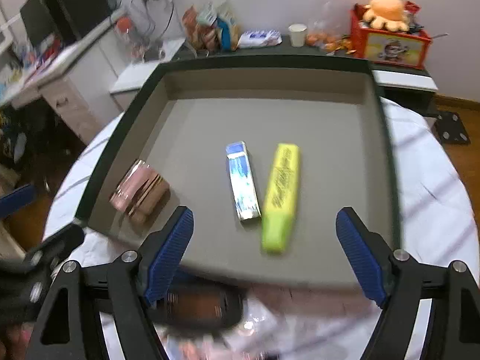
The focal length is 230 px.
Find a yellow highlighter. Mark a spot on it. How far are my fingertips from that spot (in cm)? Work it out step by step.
Where the fingertips would meet: pixel (265, 214), depth ≈ 12.9 cm
Yellow highlighter: pixel (278, 211), depth ≈ 18.8 cm
Ahead = object depth - fingertip depth = 18.8 - 12.9 = 5.9 cm
Right of the fingertips ≈ 1.2 cm
Down from the fingertips ≈ 1.3 cm
Distance = sqrt(ahead^2 + right^2 + down^2) = sqrt(5.9^2 + 1.2^2 + 1.3^2) = 6.2 cm
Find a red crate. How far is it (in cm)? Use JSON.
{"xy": [375, 45], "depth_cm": 75.9}
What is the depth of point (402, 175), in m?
0.207
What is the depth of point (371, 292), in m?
0.066
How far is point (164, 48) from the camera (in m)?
1.022
